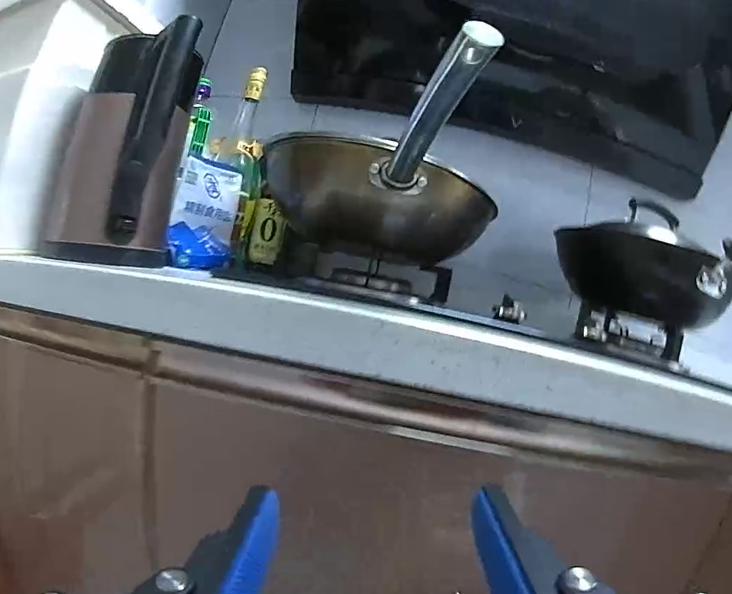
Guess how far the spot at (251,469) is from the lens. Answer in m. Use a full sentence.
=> Seen from the camera, the spot at (251,469) lies at a depth of 0.321 m.
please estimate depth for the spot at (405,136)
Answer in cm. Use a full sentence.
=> The spot at (405,136) lies at roughly 39.6 cm from the camera.
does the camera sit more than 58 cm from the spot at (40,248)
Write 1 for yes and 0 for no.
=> 0
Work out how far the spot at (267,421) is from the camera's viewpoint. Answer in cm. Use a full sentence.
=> The range from the camera to the spot at (267,421) is 31.8 cm.
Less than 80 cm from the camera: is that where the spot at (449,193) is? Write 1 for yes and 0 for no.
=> 1
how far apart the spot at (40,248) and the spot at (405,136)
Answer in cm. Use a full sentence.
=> The estimated distance from the spot at (405,136) to the spot at (40,248) is 40.1 cm.
